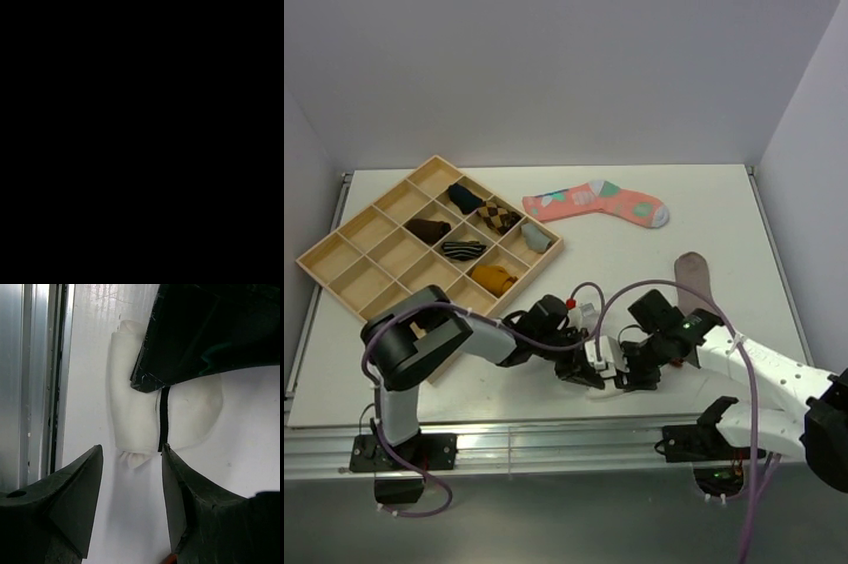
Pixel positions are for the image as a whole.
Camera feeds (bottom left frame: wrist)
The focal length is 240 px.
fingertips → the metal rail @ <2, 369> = 118 mm.
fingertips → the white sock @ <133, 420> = 26 mm.
